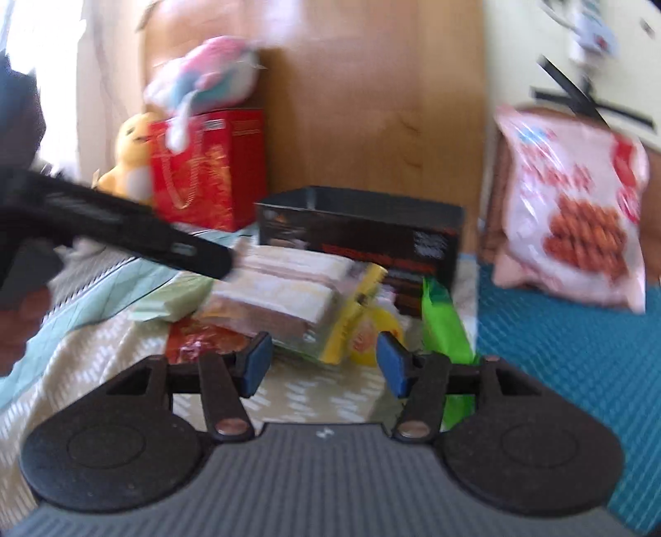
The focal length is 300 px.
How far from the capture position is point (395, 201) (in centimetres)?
36.1

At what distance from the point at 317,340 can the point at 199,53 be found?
0.455 meters

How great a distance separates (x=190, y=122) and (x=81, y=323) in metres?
0.353

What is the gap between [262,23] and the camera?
0.418 m

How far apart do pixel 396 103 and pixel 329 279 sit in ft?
1.059

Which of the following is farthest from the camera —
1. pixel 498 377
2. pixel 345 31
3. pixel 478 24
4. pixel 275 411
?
pixel 345 31

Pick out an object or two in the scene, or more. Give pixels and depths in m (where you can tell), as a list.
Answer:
- yellow duck toy (128,161): 0.507 m
- red packet (203,337): 0.226 m
- pale green packet (178,300): 0.243 m
- big pink snack bag (574,207): 0.247 m
- bright green packet (444,326)
- open black box (360,231): 0.267 m

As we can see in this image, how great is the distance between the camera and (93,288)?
11.66 inches

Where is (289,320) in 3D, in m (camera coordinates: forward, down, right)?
(0.178, 0.033, -0.019)

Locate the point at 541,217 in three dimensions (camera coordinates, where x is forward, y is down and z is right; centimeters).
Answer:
(27.5, -5.2, 24.2)

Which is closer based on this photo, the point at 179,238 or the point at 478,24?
the point at 179,238

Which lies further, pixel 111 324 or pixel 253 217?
pixel 253 217

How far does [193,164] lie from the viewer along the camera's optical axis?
0.465 metres

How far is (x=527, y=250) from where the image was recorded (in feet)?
0.953

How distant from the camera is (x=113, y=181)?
0.527 m

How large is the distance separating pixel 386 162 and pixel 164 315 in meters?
0.374

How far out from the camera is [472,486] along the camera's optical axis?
0.117 feet

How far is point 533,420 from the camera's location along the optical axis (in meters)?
0.050
